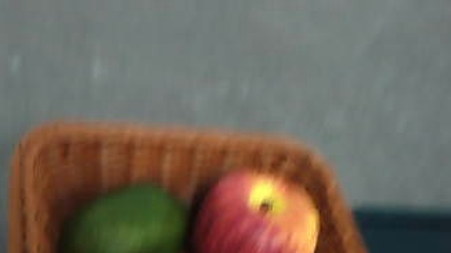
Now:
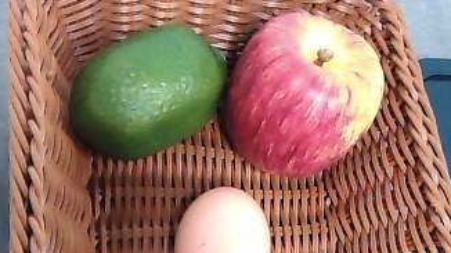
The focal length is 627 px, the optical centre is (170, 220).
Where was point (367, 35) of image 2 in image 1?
[304, 188]
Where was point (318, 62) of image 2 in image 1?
[262, 209]
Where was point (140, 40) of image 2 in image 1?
[117, 195]
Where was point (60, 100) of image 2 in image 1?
[50, 243]
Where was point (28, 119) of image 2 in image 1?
out of view
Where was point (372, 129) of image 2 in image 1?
out of view
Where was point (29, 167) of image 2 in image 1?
out of view
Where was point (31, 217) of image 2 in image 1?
out of view
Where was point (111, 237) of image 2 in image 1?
out of view
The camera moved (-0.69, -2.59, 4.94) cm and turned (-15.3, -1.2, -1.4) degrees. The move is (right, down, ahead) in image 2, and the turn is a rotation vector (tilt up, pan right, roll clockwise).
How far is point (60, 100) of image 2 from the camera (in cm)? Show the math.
Same point in image 1: (50, 243)
Lens distortion: small
Corrected for the turn = (50, 243) rotated by (15.3, 1.2, 1.4) degrees = (62, 70)
Parallax in y = 70 - 100 = -30 px
Pixels from centre = 70 - 220 = -150 px
Depth = (focal length * move down - pixels from centre * move ahead) / parallax = (627 * (-2.59) - (-150) * 4.94) / (-30) = (-1623.93 - (-741)) / (-30) = -882.93 / (-30) = 29.4 cm
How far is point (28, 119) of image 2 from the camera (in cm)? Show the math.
Same point in image 1: out of view, so can't triangulate
Estimated depth: about 26.3 cm
